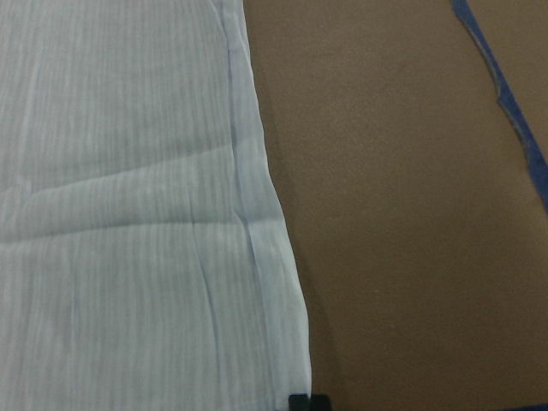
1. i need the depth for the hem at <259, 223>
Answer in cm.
18.6
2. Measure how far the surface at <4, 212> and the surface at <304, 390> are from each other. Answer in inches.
6.8
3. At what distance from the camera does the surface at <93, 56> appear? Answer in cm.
24.5
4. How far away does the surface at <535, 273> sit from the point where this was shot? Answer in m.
0.166
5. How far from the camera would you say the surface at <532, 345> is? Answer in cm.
15.5
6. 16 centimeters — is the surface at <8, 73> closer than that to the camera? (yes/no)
no
